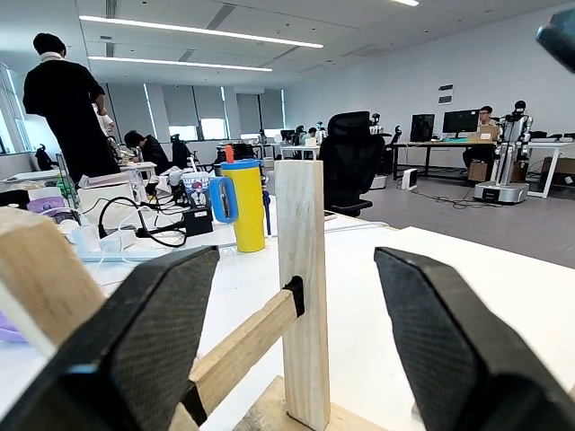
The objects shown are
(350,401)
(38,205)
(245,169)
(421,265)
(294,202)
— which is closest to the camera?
(421,265)

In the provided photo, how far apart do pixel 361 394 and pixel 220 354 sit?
195 mm

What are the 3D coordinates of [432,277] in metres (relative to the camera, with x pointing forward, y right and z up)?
(0.066, 0.034, -0.010)

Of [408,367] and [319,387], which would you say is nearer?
[408,367]

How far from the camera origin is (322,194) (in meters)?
0.20

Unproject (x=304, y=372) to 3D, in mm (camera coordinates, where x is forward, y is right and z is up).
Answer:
(225, 9, -114)

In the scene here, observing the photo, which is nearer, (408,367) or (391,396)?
(408,367)

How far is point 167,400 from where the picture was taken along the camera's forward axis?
0.07 metres

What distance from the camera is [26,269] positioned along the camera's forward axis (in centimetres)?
6.9

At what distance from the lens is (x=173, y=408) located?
0.07m

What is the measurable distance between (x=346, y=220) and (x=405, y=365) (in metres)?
0.76

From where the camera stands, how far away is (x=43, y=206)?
1.04 metres

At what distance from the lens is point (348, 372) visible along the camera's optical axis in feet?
1.01

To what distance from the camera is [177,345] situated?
0.07m

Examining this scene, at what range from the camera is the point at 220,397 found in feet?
0.49

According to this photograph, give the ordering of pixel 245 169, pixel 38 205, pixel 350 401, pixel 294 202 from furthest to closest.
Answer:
pixel 38 205 > pixel 245 169 > pixel 350 401 > pixel 294 202

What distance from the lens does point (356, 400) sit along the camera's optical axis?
274 mm

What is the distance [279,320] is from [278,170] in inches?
4.33

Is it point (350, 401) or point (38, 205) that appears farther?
point (38, 205)

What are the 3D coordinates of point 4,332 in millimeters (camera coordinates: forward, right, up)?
(375, -406, -138)

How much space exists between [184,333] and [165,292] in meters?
0.02

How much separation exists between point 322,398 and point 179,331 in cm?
19.1

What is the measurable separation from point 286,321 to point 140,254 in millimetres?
551
